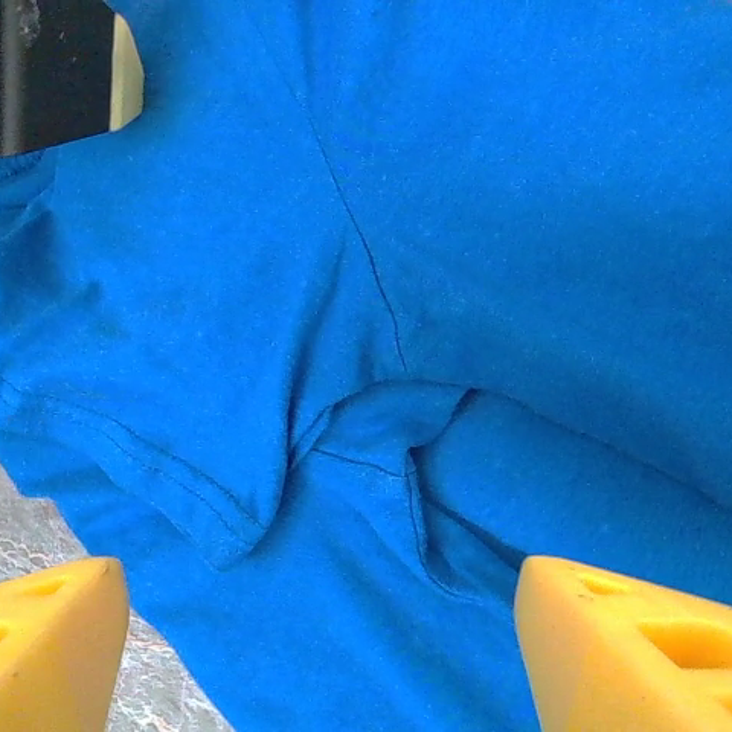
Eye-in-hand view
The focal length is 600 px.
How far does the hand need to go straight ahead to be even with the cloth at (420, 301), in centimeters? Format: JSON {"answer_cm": 9.2}
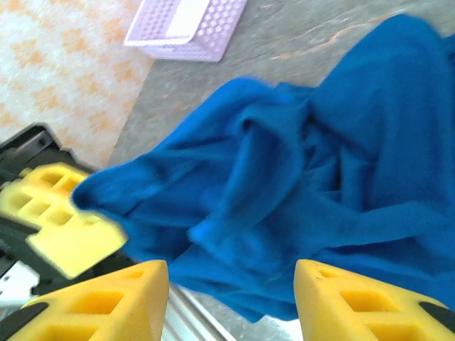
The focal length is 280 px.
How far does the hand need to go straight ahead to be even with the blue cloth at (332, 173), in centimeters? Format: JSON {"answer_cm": 19.4}
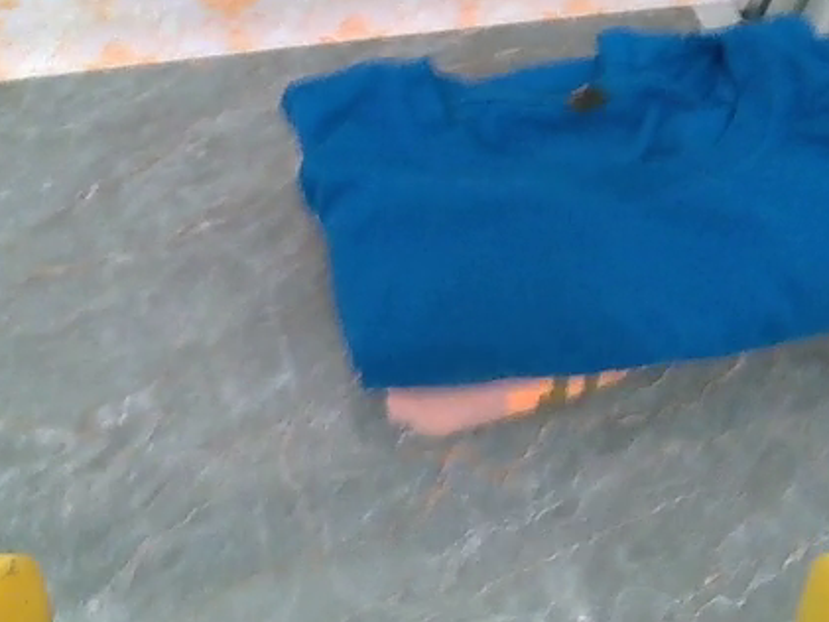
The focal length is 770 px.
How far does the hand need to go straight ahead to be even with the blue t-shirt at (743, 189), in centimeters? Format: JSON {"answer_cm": 22.5}
